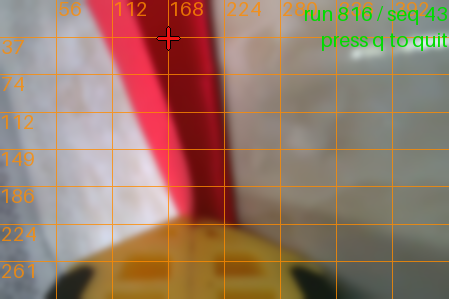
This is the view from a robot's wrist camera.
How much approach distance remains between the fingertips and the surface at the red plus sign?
approximately 0.8 centimetres
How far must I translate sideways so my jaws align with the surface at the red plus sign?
0.6 centimetres left
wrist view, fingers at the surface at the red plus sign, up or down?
up
